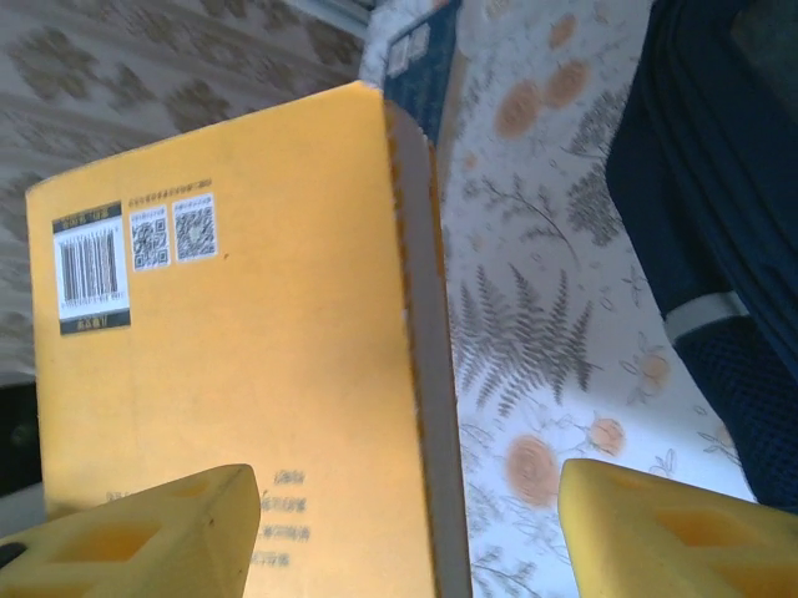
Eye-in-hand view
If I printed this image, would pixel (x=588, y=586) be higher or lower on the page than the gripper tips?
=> Pixel (x=588, y=586) is lower in the image.
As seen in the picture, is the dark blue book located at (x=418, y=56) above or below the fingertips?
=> The dark blue book located at (x=418, y=56) appears above the fingertips in the picture.
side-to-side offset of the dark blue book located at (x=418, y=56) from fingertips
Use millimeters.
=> Just about 16 millimeters right.
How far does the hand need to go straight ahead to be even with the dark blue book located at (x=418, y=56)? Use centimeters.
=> 41.9 centimeters along the approach axis.
